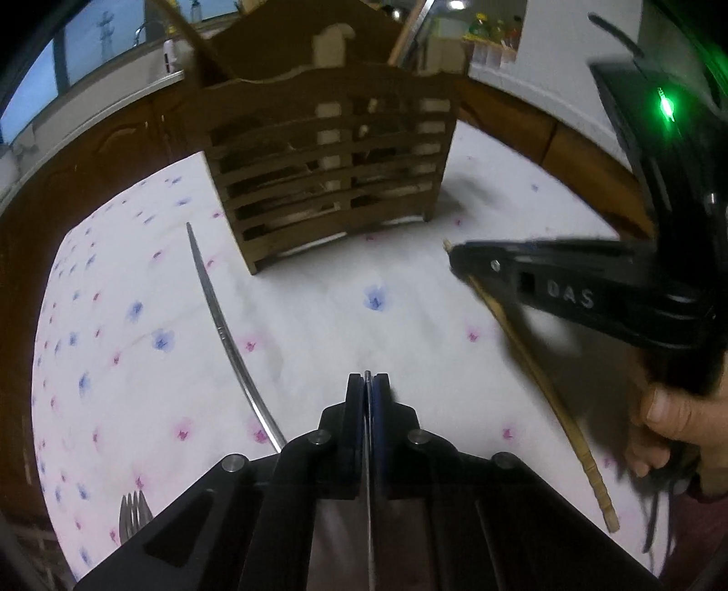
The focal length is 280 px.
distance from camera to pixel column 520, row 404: 126 mm
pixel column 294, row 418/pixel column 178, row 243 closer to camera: pixel column 294, row 418
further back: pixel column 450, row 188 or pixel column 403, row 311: pixel column 450, row 188
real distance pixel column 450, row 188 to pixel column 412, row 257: 96 mm
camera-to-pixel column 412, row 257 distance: 175 mm
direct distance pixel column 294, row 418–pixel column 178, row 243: 162 mm
